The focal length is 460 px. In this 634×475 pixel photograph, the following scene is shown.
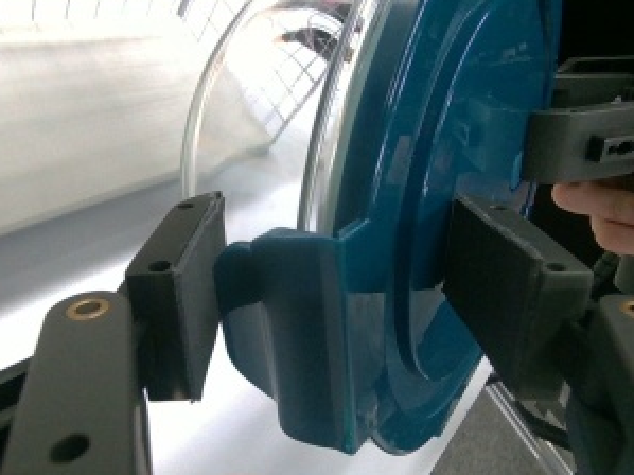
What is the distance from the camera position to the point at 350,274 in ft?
0.287

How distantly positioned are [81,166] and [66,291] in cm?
8.8

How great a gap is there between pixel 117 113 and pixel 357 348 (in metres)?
0.317

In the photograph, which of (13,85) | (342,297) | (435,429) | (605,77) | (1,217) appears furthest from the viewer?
(13,85)

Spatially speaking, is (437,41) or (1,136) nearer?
(437,41)

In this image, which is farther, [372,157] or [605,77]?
[605,77]

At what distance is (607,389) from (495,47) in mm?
85

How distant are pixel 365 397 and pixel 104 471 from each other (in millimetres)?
63

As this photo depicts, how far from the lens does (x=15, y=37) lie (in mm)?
325

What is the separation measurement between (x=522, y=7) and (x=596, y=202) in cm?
14.0

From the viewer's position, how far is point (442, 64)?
0.316ft

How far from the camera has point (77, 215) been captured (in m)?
0.300

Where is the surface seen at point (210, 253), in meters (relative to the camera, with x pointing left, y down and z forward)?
(0.022, 0.003, 0.097)

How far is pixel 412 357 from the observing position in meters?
0.114

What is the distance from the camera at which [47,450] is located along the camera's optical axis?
1.91 inches

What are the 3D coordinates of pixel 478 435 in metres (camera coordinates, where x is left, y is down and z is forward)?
(-0.443, 0.547, 1.268)

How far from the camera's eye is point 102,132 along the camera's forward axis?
328mm

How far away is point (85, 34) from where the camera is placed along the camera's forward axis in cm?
36.3

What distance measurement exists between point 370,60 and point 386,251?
38mm

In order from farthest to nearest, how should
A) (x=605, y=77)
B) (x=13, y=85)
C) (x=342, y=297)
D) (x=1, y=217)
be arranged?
(x=13, y=85) > (x=1, y=217) > (x=605, y=77) > (x=342, y=297)

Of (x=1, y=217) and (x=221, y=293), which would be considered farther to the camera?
(x=1, y=217)

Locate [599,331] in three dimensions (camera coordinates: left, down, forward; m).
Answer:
(-0.043, 0.015, 0.071)

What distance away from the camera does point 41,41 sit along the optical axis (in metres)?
0.336
